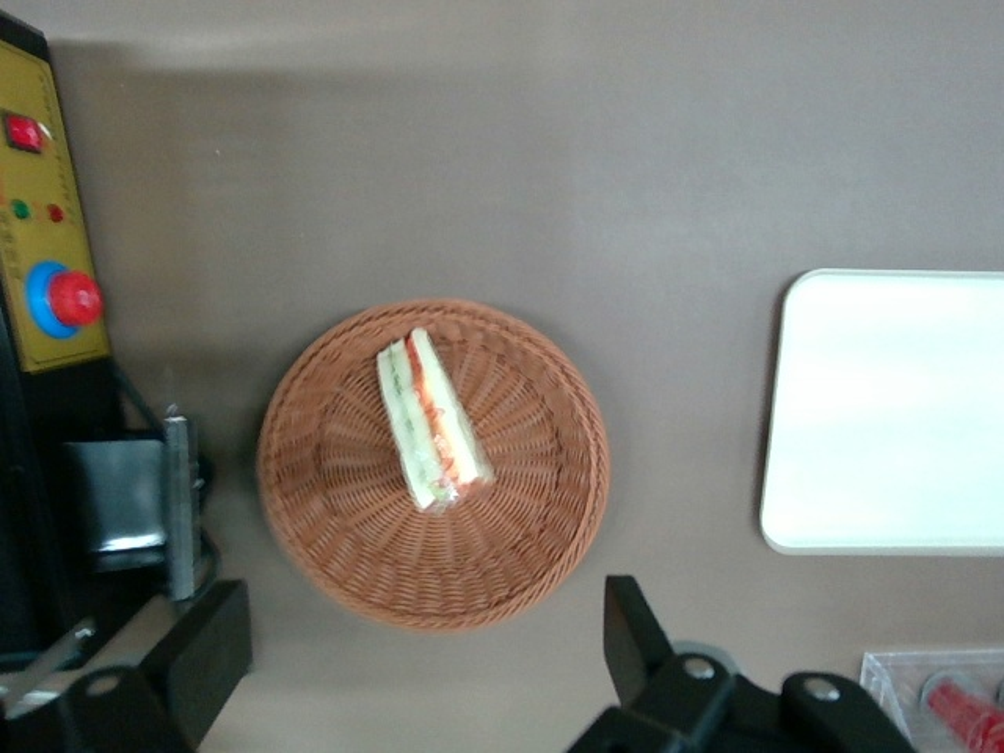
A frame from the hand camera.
Q: Rejecting the object shown lower in the frame, which of the sandwich or the red button at <63, 298> would be chosen?
A: the red button
Q: Two claims: the red button at <63, 298> is to the left of the sandwich, or the red button at <63, 298> is to the right of the sandwich, from the camera's view. Which direction appears in the true claim: right or left?
A: left
Q: Suppose the image is mirrored top-to-bottom; is the red button at <63, 298> then positioned lower in it than the sandwich?
A: yes
Q: If the frame were rotated by one half-turn, where would the red button at <63, 298> sit relative to the sandwich, right or left?
A: right
